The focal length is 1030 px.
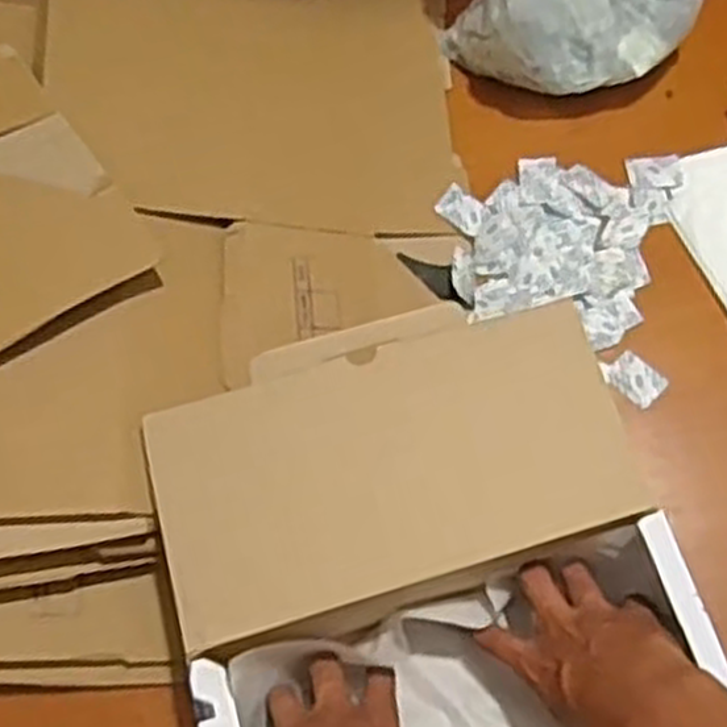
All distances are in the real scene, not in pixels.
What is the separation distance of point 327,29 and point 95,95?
20.5 cm

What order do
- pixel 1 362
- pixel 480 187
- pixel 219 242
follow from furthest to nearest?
pixel 480 187 → pixel 219 242 → pixel 1 362

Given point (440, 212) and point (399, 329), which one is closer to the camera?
point (399, 329)

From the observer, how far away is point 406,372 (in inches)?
25.58

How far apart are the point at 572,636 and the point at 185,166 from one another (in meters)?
0.42

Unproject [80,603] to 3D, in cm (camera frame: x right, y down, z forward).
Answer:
(-17.6, 15.0, 67.0)

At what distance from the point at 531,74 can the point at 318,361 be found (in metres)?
0.29

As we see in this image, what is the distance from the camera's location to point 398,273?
74.8 centimetres

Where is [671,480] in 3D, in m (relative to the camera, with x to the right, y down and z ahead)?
(0.215, 0.081, 0.708)

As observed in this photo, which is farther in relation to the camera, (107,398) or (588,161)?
(588,161)

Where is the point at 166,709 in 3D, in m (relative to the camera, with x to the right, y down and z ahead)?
(-0.122, 0.215, 0.667)

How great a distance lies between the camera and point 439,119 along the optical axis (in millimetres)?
815

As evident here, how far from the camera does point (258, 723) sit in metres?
0.61

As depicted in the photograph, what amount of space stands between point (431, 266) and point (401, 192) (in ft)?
0.23

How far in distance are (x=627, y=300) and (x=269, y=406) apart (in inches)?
11.24

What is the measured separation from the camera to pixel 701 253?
758 millimetres

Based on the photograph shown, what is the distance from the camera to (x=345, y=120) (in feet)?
2.64

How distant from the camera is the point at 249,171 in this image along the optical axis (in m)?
0.77

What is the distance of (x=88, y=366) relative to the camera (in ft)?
2.15

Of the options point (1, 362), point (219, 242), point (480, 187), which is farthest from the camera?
point (480, 187)

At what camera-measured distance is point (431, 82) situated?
32.56 inches

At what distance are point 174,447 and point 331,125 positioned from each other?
1.014 feet
